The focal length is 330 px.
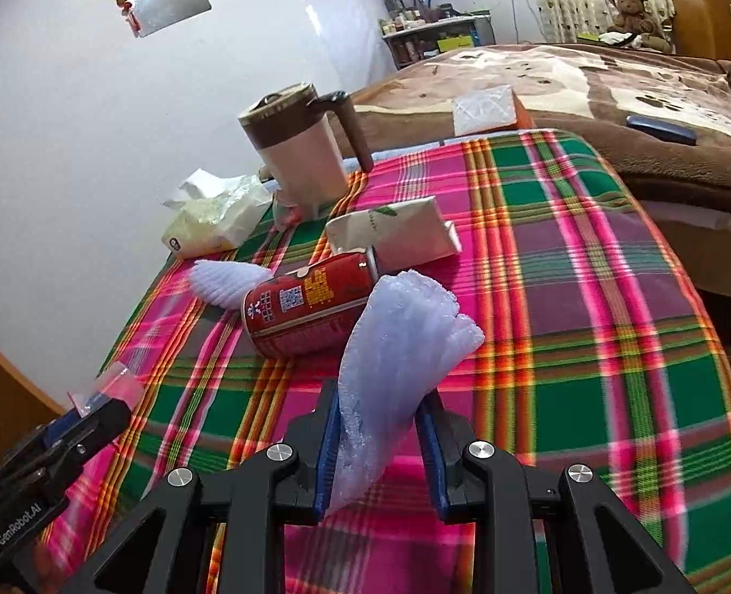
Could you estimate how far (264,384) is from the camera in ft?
0.68

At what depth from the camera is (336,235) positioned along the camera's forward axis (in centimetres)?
22.6

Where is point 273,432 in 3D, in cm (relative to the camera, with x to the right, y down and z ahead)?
(-5.4, 7.8, 17.8)

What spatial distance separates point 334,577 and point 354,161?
0.42 m

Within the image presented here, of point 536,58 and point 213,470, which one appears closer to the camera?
point 213,470

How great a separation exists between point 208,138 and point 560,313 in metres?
1.43

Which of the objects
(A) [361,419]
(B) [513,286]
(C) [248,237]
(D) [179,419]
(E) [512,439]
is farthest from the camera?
(C) [248,237]

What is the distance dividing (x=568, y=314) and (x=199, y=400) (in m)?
0.25

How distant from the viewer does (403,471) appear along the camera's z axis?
139mm

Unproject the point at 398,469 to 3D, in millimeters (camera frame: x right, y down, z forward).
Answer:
(15, 81, 141)

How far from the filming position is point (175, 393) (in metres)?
0.23

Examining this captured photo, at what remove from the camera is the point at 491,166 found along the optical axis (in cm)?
29.3

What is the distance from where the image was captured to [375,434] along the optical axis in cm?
10.0

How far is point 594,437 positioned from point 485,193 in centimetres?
21.6

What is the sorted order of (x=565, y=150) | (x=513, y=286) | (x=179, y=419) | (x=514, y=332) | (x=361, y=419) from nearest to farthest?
(x=361, y=419) → (x=514, y=332) → (x=513, y=286) → (x=179, y=419) → (x=565, y=150)

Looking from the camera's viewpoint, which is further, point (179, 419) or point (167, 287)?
point (167, 287)

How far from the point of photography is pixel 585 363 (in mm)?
137

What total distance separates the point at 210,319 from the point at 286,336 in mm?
139

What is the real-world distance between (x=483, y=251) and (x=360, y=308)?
0.10 m

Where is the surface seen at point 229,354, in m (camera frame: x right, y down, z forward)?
(-0.106, 0.044, 0.241)

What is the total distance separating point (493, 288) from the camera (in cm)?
19.3

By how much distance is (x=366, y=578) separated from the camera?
0.347ft

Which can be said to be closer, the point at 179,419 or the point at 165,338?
the point at 179,419
